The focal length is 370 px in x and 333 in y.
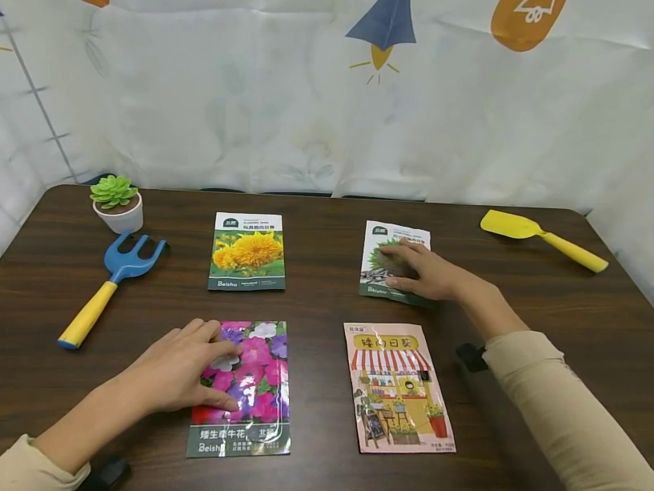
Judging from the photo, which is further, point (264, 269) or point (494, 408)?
point (264, 269)

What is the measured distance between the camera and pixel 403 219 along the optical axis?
710mm

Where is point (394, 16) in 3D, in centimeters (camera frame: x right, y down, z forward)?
(8.0, -30.6, 45.4)

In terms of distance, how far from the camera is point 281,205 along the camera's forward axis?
66.4cm

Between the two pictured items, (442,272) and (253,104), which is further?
(253,104)

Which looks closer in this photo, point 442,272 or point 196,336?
point 196,336

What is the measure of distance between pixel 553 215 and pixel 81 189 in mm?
903

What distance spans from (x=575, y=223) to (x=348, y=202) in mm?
444

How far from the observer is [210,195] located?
67.2 cm

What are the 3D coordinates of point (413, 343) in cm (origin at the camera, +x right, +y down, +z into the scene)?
(11.6, 14.9, 52.1)

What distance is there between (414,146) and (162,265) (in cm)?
47.3

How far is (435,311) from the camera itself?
56.4 cm

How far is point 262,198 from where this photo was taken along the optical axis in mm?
674

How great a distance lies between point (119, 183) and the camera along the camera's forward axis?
0.520 meters

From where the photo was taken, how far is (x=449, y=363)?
514mm

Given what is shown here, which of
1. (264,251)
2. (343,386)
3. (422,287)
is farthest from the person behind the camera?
(264,251)

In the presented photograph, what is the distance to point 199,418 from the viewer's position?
16.13 inches

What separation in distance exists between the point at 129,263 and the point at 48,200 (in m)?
0.234

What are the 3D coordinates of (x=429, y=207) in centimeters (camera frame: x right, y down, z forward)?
(19.8, -8.2, 74.9)

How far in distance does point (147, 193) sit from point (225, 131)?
0.217 meters

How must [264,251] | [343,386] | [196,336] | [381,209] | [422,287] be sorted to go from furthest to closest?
[381,209] > [264,251] > [422,287] > [343,386] > [196,336]

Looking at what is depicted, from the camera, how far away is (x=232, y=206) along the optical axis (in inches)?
25.52

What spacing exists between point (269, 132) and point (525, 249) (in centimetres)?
50.7
